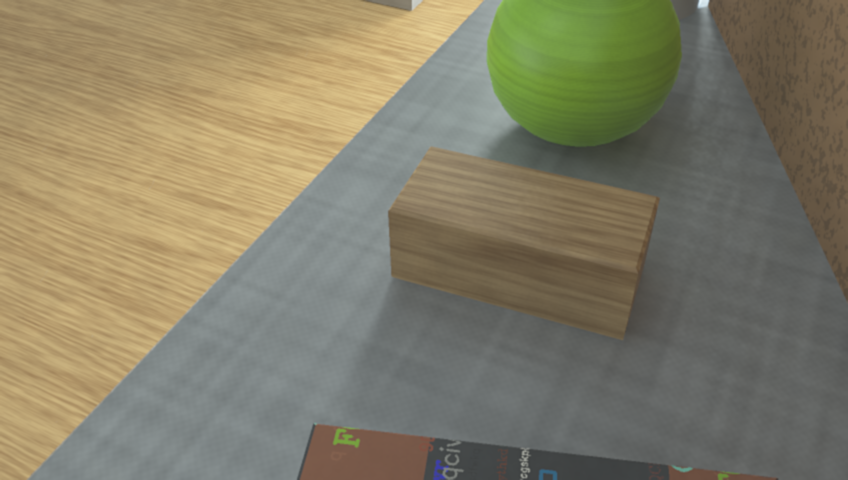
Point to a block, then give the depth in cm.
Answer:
[522, 239], 20.5 cm

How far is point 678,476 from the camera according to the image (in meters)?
0.146

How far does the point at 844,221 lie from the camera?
0.226 m

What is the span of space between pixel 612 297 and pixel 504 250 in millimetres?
29

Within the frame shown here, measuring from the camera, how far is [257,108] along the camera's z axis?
1621 mm

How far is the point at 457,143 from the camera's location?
280 millimetres

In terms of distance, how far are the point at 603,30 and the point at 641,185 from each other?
0.053m

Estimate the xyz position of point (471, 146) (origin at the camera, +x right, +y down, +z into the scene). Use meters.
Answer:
(0.016, -0.032, 0.279)

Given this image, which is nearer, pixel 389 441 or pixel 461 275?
pixel 389 441

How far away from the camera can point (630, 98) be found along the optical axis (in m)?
0.246

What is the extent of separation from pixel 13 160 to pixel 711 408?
61.06 inches

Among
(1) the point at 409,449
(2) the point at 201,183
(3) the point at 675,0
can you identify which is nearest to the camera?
(1) the point at 409,449

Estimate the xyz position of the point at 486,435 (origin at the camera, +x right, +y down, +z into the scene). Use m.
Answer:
(0.015, 0.046, 0.193)

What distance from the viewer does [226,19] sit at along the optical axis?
190.1 centimetres

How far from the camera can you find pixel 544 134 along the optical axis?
0.861 ft

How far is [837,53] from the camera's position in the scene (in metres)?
0.232

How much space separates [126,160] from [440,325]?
140.1 centimetres

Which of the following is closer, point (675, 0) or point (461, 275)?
point (461, 275)
